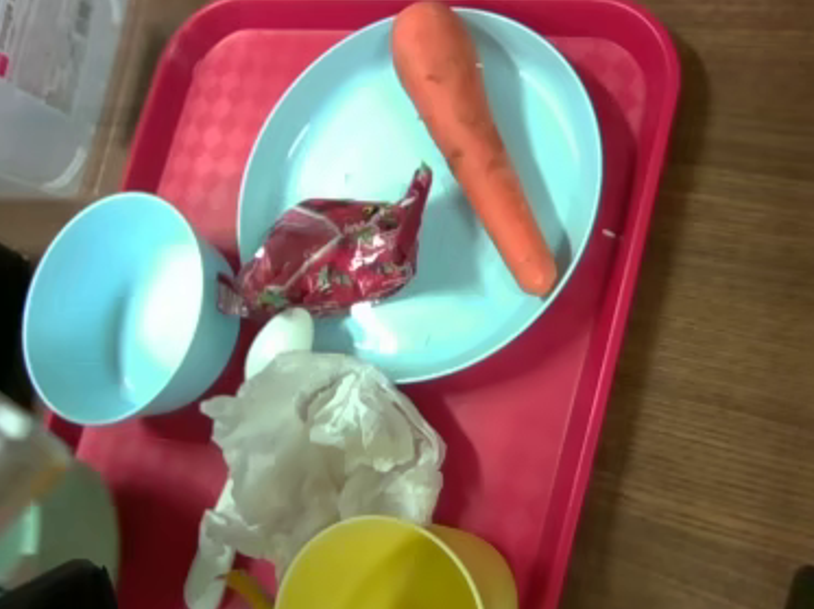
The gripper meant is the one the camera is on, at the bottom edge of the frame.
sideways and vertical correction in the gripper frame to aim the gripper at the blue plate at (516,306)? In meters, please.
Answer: right by 0.03m / down by 0.05m
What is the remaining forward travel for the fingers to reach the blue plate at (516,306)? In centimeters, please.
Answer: approx. 22cm
